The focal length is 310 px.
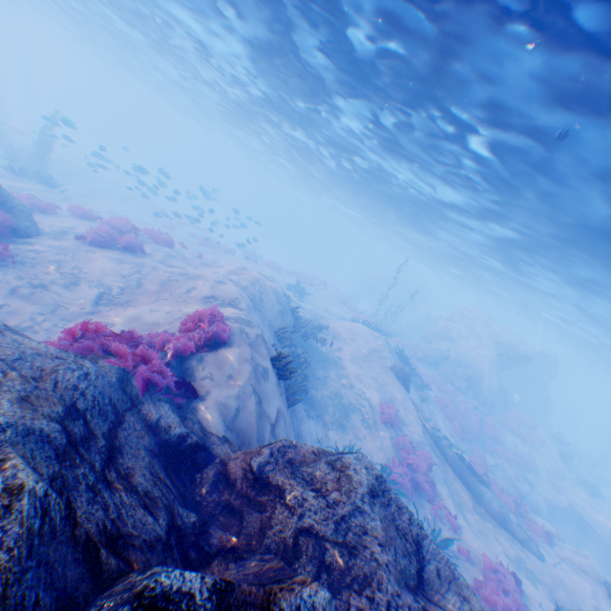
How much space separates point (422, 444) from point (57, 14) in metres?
56.4

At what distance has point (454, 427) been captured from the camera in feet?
68.0

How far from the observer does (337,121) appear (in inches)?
687

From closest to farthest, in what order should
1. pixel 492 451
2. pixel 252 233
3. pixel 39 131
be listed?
1. pixel 492 451
2. pixel 39 131
3. pixel 252 233

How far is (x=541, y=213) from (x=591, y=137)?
6.04 m

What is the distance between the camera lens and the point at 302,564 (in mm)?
3570

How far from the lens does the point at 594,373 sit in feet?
190

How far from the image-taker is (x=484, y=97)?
9359 mm

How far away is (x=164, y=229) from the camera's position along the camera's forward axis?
28.8 metres

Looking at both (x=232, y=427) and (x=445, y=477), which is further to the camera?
(x=445, y=477)

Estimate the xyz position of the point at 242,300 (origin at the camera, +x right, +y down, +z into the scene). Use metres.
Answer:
(-2.47, -0.20, 11.91)

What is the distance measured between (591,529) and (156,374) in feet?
102

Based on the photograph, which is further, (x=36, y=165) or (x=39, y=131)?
(x=39, y=131)

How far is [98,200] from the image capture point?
103 feet

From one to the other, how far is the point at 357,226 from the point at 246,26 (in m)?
45.9

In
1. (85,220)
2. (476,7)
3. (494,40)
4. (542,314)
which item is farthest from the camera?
(542,314)

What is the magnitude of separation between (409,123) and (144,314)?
42.8ft

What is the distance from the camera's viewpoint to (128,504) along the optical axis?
125 inches

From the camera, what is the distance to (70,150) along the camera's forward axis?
3803 centimetres

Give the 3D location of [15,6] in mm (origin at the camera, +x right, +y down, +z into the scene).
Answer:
(-44932, -46413, 47375)

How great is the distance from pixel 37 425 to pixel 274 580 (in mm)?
2709

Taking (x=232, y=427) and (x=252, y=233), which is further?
(x=252, y=233)

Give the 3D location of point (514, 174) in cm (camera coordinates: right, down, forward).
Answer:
(834, -525, 1222)
